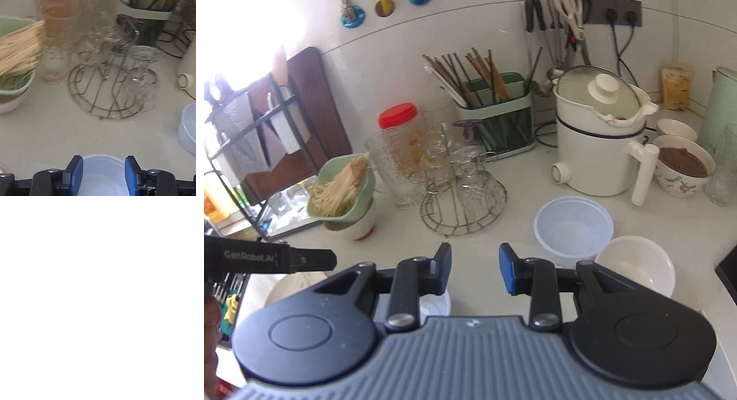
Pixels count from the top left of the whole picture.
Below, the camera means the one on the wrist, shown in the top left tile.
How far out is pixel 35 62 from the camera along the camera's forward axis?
0.297 m

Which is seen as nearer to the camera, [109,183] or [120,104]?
[109,183]

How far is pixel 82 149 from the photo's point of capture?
0.367m

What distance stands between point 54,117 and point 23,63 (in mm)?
132

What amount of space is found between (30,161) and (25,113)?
96 millimetres

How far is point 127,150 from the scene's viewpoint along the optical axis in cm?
38.5

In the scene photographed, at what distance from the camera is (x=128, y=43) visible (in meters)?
0.398

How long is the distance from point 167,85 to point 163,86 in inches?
0.51

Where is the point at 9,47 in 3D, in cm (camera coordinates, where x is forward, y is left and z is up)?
(29.1, 12.7, 7.3)

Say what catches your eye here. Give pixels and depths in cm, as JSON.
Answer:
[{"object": "pale counter", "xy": [34, 131], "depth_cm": 36.9}]

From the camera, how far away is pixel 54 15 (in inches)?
15.68

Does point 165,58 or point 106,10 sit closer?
point 106,10

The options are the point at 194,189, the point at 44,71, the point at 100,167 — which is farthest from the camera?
the point at 44,71

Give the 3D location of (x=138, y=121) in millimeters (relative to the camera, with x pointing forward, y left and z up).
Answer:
(434, -81, -47)

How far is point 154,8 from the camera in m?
0.489

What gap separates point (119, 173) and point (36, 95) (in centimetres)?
21.7

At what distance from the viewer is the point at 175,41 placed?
0.686m

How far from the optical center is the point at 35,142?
1.164 feet
